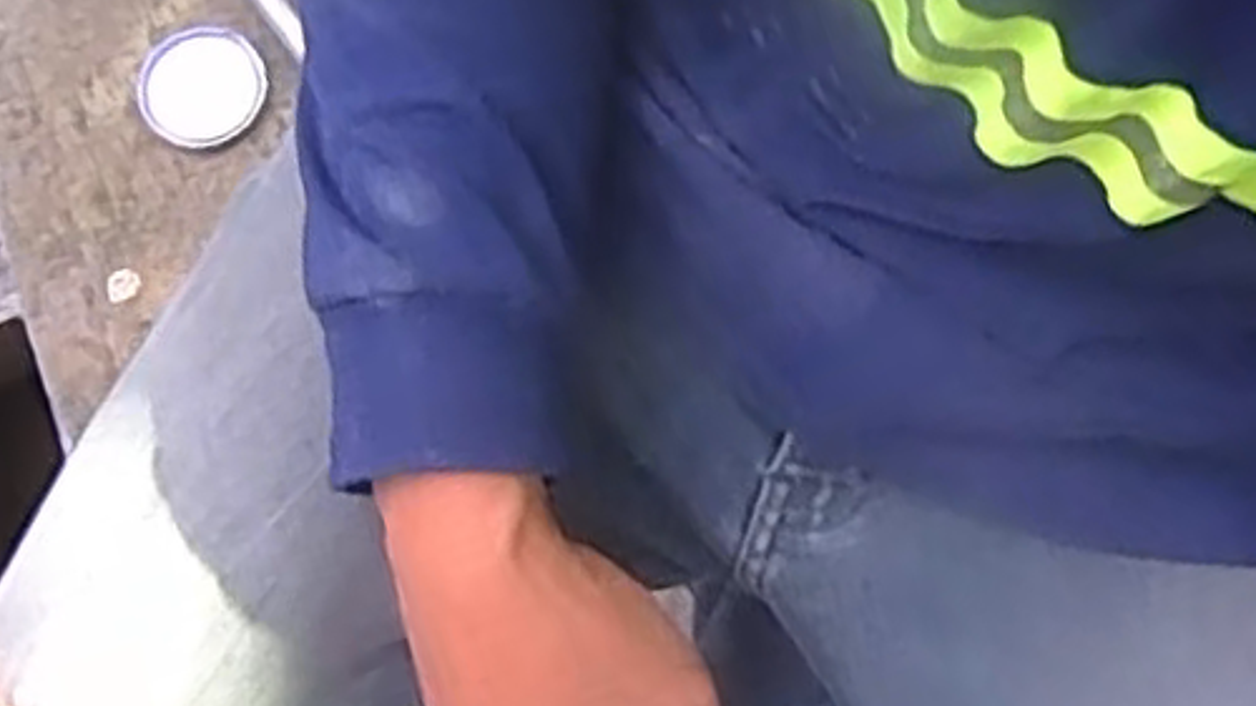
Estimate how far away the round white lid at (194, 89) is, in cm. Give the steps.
Endpoints: (135, 89), (270, 89)
True size ~ 9.9 cm
Size in the image = 270 - 135 = 135 px
Focal length ~ 1450 px
Depth = focal length * true size / size in the image = 1450 * 9.9 / 135 = 106.3 cm
